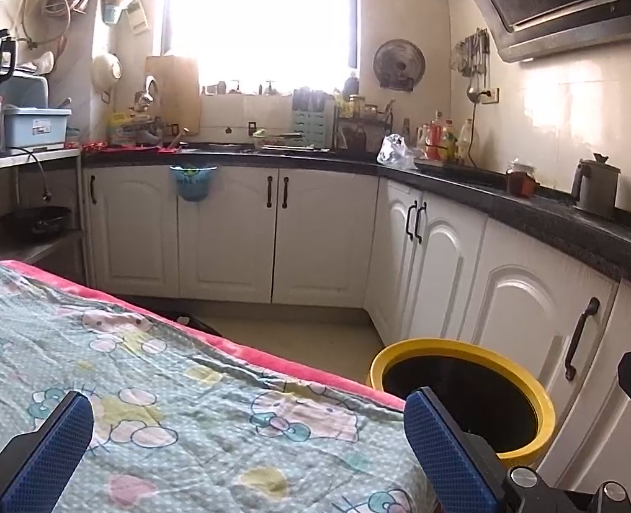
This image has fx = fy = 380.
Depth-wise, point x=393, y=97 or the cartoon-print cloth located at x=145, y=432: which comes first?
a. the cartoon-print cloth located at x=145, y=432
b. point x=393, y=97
a
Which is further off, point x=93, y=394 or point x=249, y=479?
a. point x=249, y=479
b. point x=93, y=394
b
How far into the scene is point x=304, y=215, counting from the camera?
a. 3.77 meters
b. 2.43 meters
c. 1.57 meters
c
